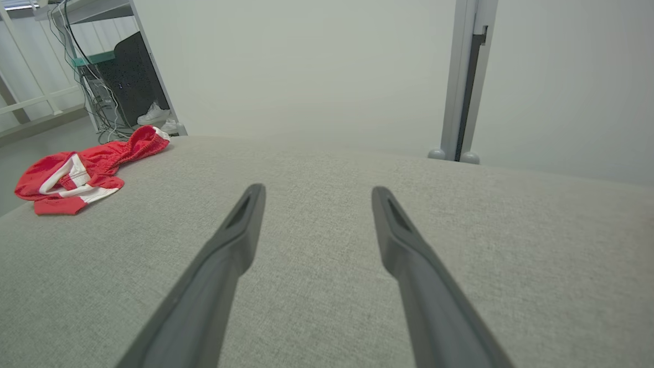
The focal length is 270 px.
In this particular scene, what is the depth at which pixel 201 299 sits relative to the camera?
63 mm

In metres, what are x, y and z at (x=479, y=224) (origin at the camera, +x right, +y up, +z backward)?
(0.138, -0.037, -0.247)

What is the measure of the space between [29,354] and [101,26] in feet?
10.72

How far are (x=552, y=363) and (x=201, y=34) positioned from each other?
0.97 metres

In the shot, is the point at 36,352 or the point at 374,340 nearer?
the point at 374,340

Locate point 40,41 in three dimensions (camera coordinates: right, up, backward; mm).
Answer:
(-2398, 1191, -2053)

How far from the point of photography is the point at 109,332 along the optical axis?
19.9cm

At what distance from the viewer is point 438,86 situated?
567 millimetres

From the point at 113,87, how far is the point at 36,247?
188.2cm

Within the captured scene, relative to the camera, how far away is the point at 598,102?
460mm

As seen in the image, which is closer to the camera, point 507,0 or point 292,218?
point 292,218

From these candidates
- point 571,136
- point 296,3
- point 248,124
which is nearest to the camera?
point 571,136

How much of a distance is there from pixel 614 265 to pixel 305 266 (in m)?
0.24

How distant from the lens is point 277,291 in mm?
210

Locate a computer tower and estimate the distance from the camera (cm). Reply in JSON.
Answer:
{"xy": [129, 77], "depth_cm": 174.6}

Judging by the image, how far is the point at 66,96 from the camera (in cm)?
228.2

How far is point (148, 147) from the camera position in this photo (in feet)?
1.59

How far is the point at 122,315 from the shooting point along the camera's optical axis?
209 millimetres
